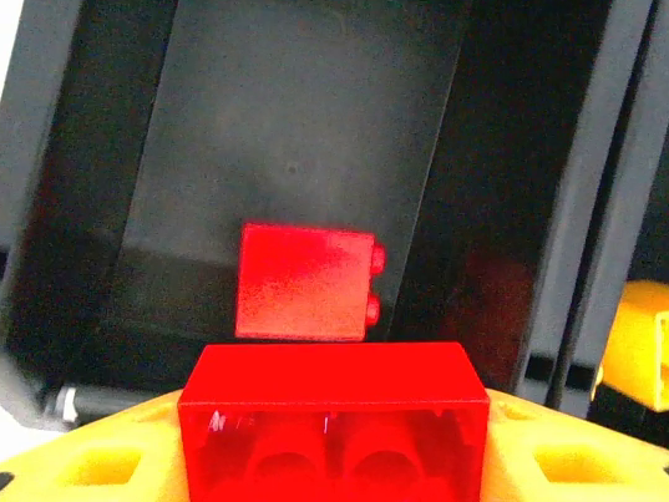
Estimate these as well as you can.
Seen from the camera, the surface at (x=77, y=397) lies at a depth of 123 mm.
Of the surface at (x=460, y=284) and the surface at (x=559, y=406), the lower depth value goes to the surface at (x=559, y=406).
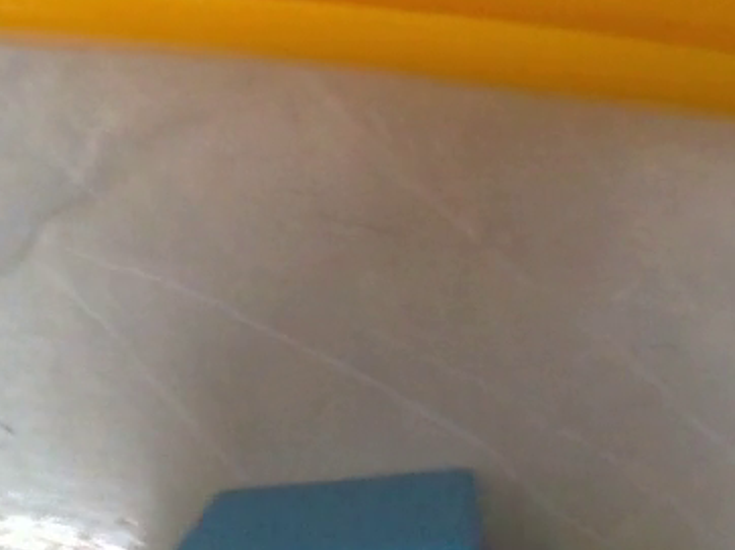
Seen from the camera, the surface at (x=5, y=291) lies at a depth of 95 mm.
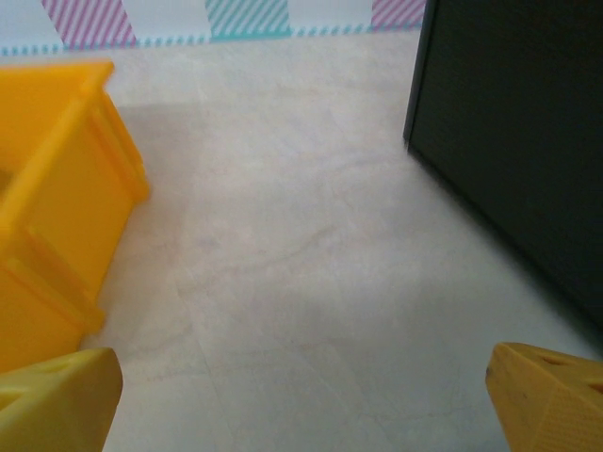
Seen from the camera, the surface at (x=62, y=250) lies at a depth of 168 mm.
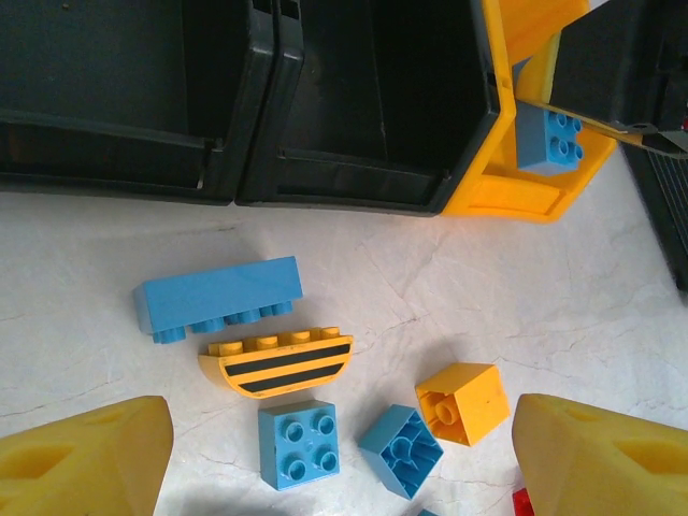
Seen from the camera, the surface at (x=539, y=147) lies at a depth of 236 mm.
